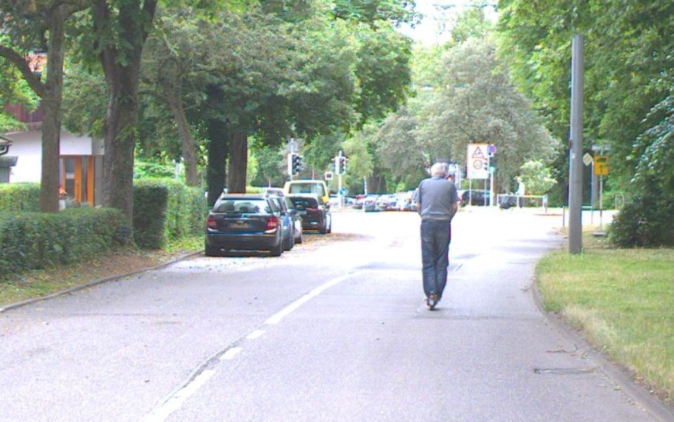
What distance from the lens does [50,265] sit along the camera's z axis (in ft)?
127

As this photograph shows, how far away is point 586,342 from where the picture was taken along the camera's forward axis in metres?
25.4

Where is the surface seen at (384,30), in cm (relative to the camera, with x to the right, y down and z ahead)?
(147, -549, 7784)

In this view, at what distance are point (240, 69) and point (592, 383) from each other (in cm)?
5731

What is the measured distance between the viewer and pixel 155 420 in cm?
1643

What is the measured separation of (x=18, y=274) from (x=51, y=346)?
470 inches

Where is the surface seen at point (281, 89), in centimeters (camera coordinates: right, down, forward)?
(-170, -368, 7783)

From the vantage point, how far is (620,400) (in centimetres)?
1847

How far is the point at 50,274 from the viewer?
3744 centimetres

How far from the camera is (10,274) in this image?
115ft

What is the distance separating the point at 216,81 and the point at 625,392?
57.8 metres

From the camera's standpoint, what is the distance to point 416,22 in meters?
78.6

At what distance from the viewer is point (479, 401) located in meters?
18.1

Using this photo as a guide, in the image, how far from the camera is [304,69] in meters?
73.6

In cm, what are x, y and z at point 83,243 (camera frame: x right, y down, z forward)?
(-407, 51, 4080)
